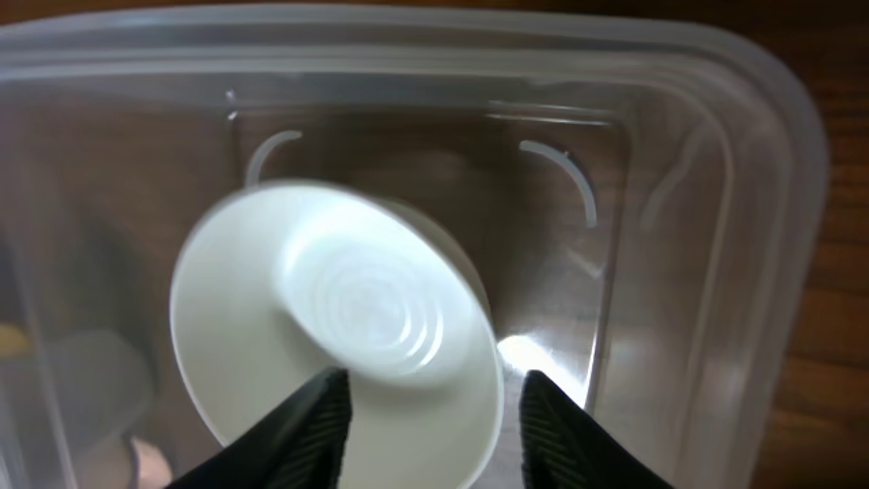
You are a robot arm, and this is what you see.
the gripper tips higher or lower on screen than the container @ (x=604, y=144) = lower
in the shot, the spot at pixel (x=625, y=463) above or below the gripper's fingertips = below
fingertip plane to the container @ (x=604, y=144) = 0.076 m
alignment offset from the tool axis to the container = right: 0.058 m, then up: 0.040 m
